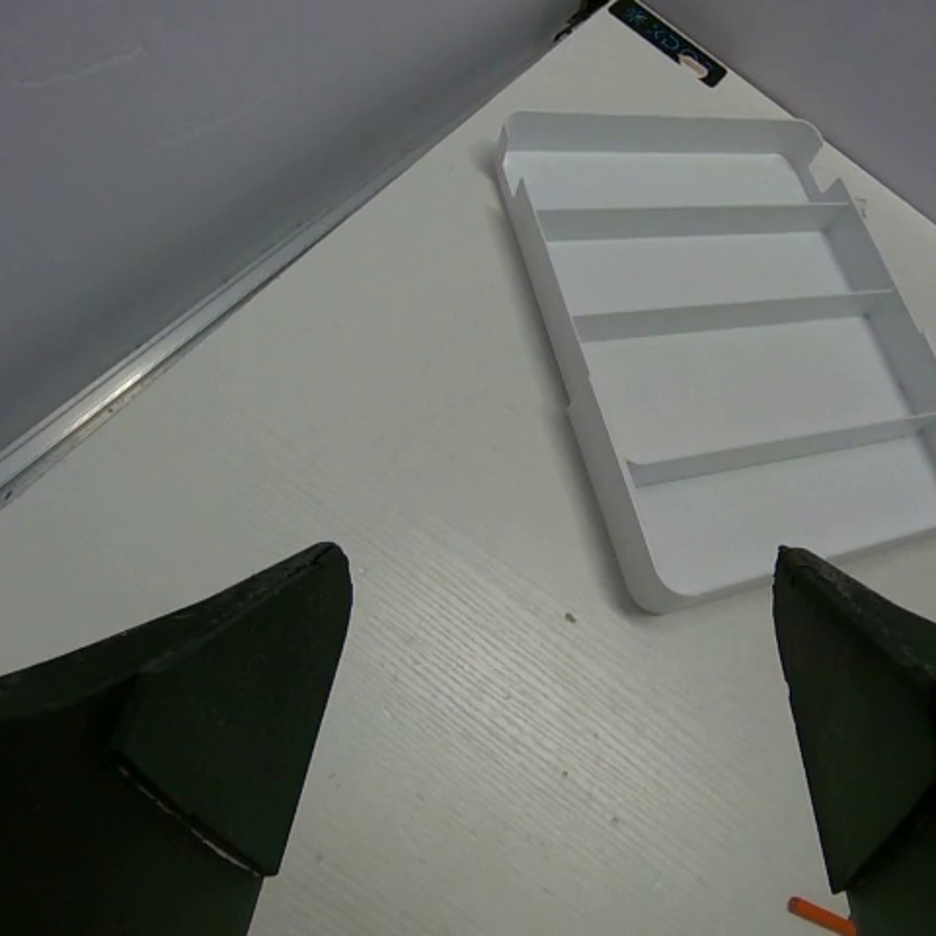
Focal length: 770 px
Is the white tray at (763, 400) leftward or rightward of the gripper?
Right
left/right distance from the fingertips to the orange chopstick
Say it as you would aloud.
Right: twelve centimetres
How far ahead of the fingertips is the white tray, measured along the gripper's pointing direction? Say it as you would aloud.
Twenty-eight centimetres
